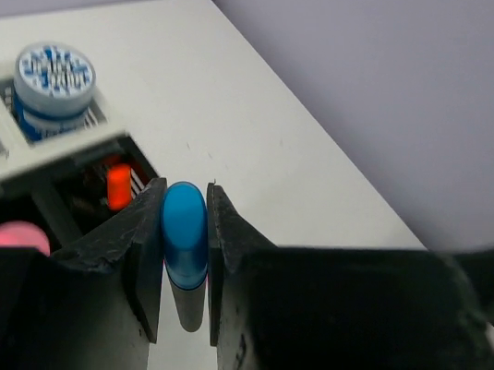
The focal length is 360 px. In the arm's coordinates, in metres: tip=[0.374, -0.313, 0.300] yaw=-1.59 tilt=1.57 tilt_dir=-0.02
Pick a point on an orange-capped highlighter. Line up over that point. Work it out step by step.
Orange-capped highlighter: at (120, 173)
Going straight down, the gripper lands at: (83, 336)
Gap right in the picture: about -0.009 m, ignoring height (the point only appears right of the landing spot because of the viewpoint)
Gap up in the picture: about 0.110 m
Picture right, in the arm's axes = (cos(yaw), sin(yaw)) = (cos(-1.59), sin(-1.59)) = (-0.019, -1.000)
Picture up, in the arm's axes = (-sin(yaw), cos(yaw)) = (1.000, -0.019)
Move = gap right * picture right + gap up * picture up = -0.009 * (-0.019, -1.000) + 0.110 * (1.000, -0.019) = (0.110, 0.007) m
New position = tip + move = (0.374, -0.313) + (0.110, 0.007) = (0.484, -0.306) m
Length of the move = sqrt(0.110^2 + 0.007^2) = 0.110 m
Lined up before moving (within 0.02 m)? 0.110 >= 0.02, so no
